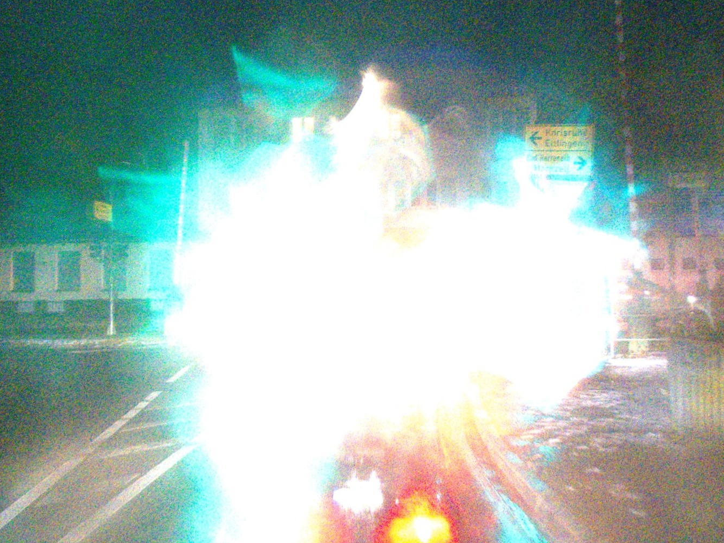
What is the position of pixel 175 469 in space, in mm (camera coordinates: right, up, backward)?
(-1577, -1602, -7323)

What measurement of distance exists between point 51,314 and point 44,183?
854 inches

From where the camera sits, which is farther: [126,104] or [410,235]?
[126,104]

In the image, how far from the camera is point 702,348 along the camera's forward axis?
830cm

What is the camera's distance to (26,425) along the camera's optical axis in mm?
9890

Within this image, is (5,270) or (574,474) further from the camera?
(5,270)

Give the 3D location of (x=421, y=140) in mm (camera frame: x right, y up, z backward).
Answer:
(2798, 5895, -41369)

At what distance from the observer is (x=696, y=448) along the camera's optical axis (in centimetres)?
760

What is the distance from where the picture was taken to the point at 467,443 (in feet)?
28.4

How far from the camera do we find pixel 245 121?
139 ft

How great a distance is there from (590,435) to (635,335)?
11.3 m

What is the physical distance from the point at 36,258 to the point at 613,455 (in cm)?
3895

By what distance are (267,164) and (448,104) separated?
9067 mm

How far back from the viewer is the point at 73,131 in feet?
199

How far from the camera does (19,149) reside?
5722 centimetres

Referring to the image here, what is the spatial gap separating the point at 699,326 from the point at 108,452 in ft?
18.8

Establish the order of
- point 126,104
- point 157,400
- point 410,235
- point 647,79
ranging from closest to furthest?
point 157,400 → point 647,79 → point 410,235 → point 126,104

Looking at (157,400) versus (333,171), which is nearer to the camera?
(157,400)

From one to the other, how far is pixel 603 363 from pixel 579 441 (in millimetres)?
8938

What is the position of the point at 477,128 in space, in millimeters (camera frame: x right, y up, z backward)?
(5389, 6384, -41048)

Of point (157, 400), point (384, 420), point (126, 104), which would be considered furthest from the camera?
point (126, 104)

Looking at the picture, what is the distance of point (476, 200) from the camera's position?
4099 cm

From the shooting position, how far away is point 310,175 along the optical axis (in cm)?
4183
